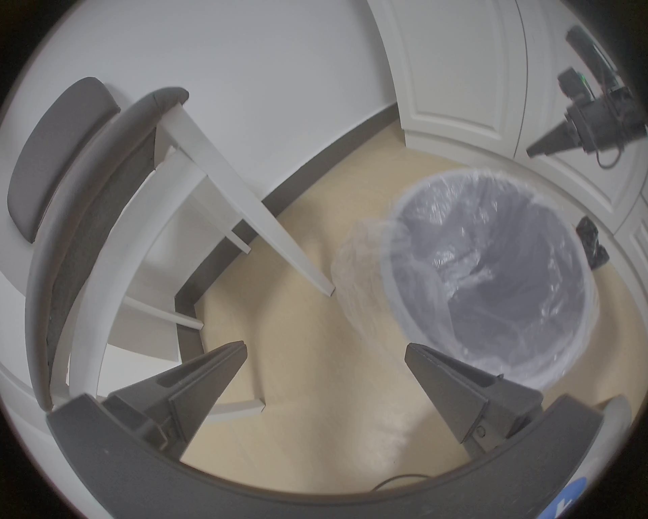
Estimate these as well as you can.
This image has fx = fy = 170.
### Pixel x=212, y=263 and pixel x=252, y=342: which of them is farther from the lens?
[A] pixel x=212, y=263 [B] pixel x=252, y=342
A

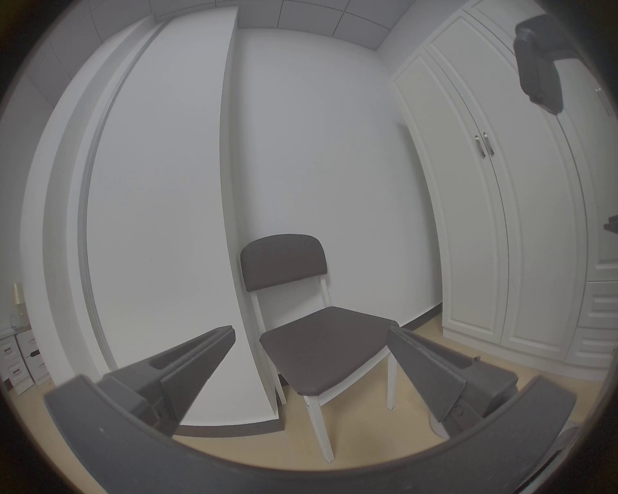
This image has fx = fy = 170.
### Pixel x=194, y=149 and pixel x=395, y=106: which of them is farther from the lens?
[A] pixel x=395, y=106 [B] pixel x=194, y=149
A

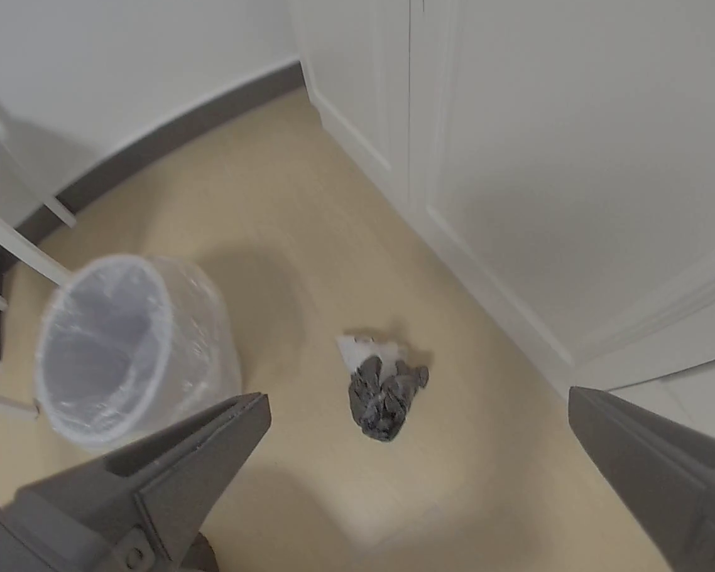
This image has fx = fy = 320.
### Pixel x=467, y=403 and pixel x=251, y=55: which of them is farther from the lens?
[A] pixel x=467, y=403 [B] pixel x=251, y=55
B

